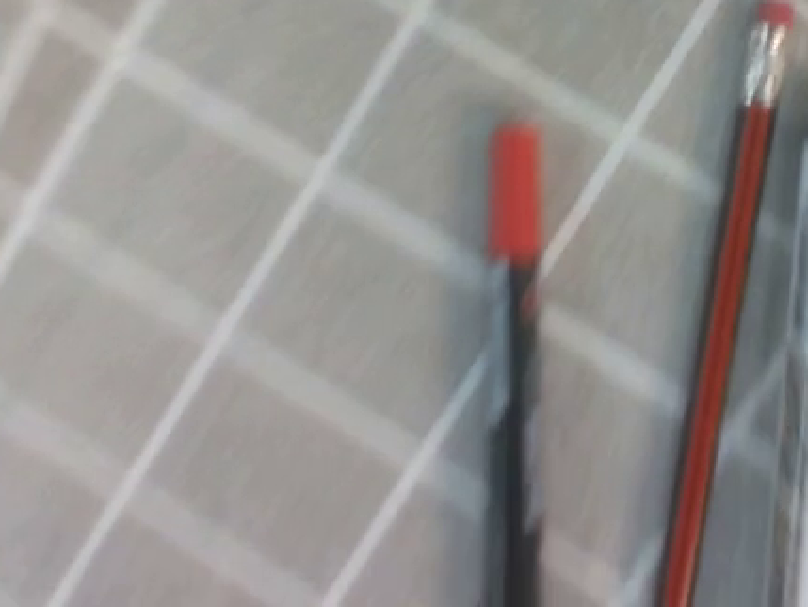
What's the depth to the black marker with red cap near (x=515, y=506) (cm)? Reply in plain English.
The depth is 22.3 centimeters.

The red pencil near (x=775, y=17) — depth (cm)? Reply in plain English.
Roughly 21.7 centimeters from the viewpoint.

